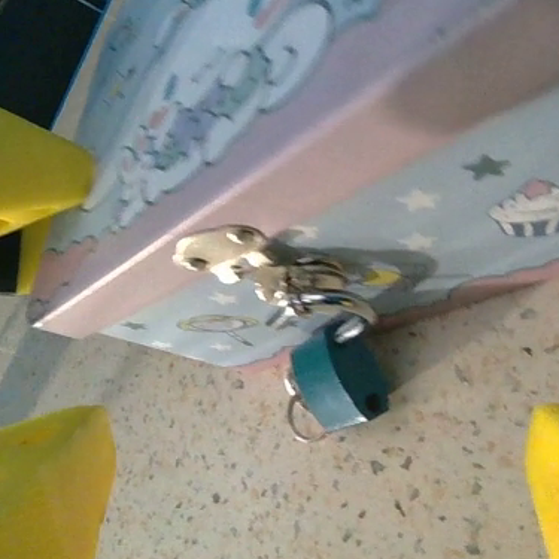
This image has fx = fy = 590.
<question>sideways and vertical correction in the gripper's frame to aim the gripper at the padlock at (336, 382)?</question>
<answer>right 0.5 cm / down 2.5 cm</answer>
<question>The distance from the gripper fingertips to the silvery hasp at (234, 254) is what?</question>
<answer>about 4.1 cm</answer>
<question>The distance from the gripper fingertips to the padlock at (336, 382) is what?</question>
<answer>about 4.8 cm</answer>
